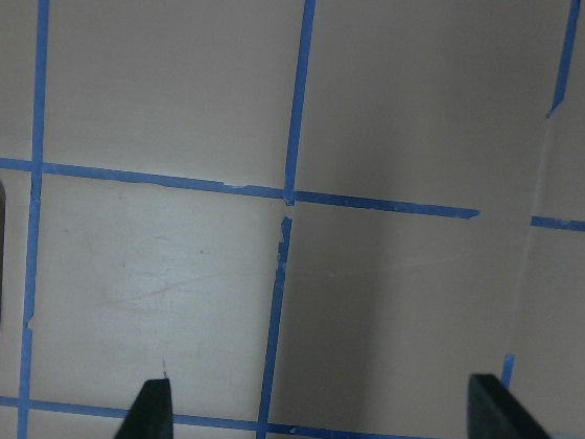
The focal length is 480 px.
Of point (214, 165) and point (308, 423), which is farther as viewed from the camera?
point (308, 423)

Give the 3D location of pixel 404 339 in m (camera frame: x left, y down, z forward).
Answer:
(-0.113, 0.120, 0.493)

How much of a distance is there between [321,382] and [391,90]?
0.972 feet

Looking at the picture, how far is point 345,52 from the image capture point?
450mm

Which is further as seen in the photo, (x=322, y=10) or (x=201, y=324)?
(x=201, y=324)

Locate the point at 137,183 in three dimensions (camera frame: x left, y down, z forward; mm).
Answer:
(149, -35, 460)

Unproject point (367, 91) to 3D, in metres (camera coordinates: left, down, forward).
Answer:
(-0.070, -0.120, 0.456)

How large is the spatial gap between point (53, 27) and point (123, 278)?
0.24m

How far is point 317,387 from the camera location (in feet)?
1.63

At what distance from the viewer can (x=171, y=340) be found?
483mm

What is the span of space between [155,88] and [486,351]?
1.367 feet

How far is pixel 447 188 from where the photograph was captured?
0.47 meters

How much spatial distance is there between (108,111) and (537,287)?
45.2cm

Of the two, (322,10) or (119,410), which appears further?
(119,410)

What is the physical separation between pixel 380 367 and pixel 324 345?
0.204 feet

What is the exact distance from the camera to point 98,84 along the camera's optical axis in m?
0.45

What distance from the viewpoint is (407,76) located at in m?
0.46

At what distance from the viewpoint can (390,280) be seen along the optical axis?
1.586 ft

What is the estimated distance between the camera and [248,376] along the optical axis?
1.614ft

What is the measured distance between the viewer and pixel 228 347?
1.597 ft

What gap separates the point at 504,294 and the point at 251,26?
358mm
